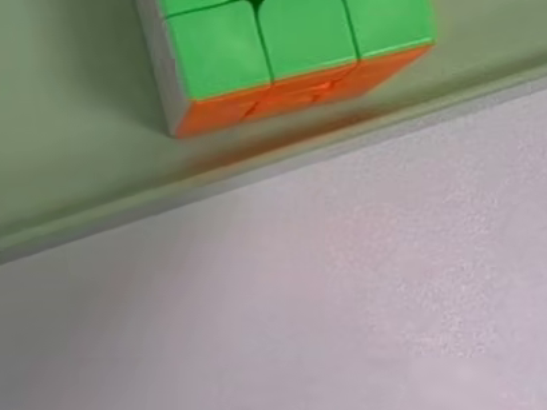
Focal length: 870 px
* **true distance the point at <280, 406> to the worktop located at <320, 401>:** 1 centimeter
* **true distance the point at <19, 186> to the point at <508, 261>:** 14 centimeters
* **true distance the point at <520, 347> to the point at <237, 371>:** 8 centimeters
